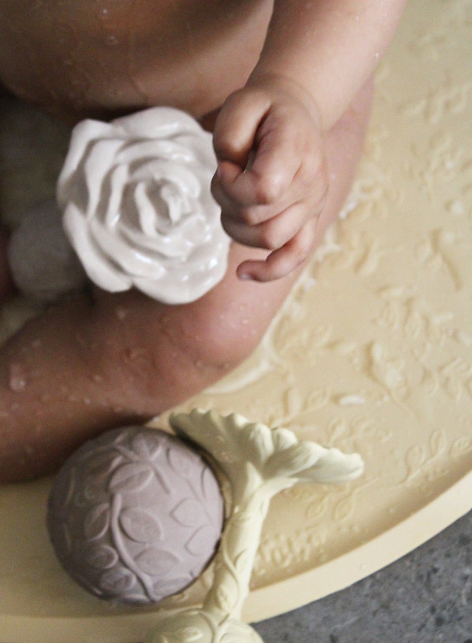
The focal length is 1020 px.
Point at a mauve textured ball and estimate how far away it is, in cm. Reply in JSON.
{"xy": [134, 515], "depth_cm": 36.8}
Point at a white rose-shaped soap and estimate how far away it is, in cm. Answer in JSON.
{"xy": [144, 204], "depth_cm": 37.3}
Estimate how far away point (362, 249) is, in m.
0.460
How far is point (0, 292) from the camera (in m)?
0.431
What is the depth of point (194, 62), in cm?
38.4
